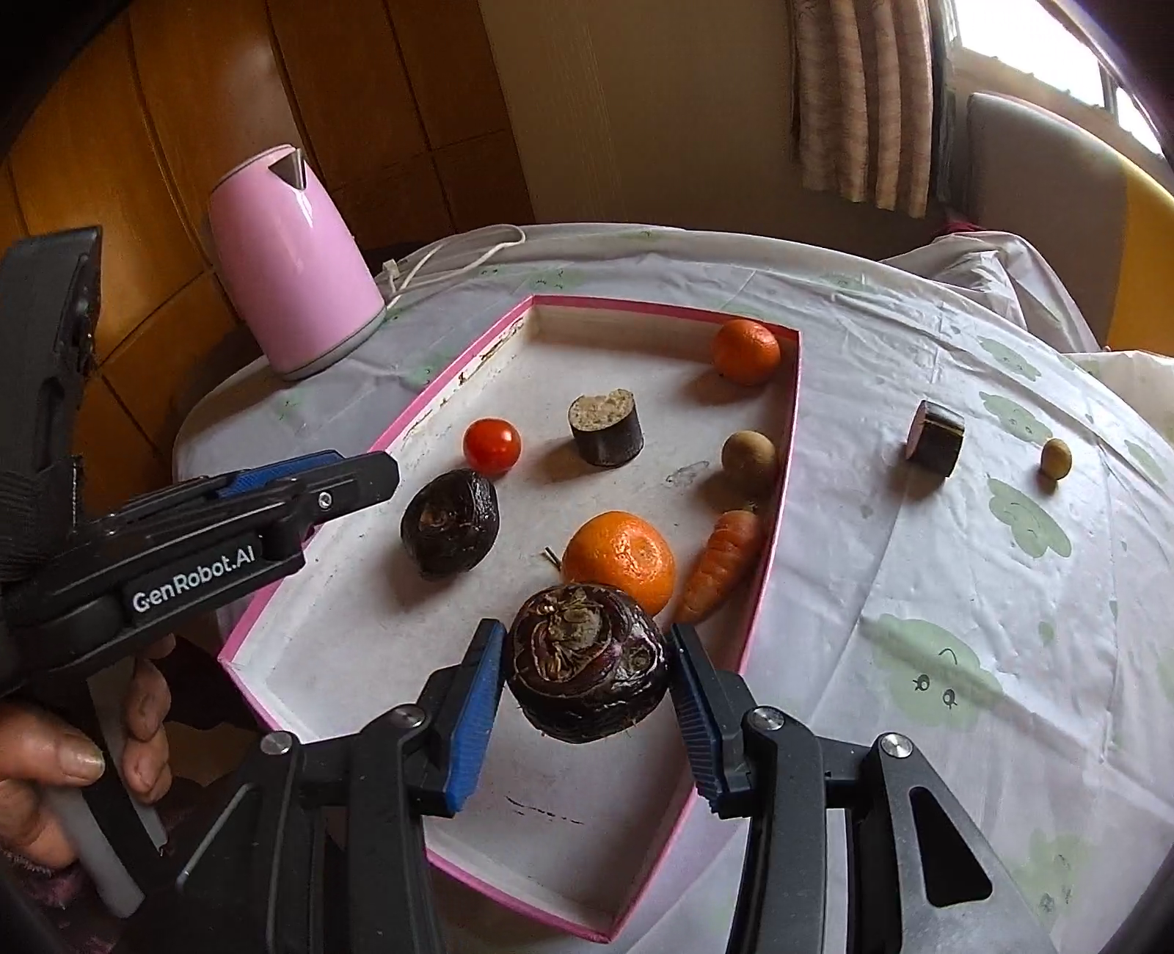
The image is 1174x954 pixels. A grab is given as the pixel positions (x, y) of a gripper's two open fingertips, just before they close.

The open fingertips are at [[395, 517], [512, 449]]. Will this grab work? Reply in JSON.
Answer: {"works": false, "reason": "slips"}

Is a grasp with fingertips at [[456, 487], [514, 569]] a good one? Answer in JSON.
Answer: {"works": true}

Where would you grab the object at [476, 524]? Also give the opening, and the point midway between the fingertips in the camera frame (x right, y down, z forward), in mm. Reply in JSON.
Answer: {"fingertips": [[395, 576], [524, 499]], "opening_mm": 68, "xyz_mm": [-54, 11, 194]}

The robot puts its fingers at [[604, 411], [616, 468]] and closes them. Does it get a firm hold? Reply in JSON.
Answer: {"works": true}

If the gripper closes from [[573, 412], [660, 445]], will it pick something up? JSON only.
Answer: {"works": true}

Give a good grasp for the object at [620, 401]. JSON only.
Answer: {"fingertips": [[554, 445], [661, 432]]}

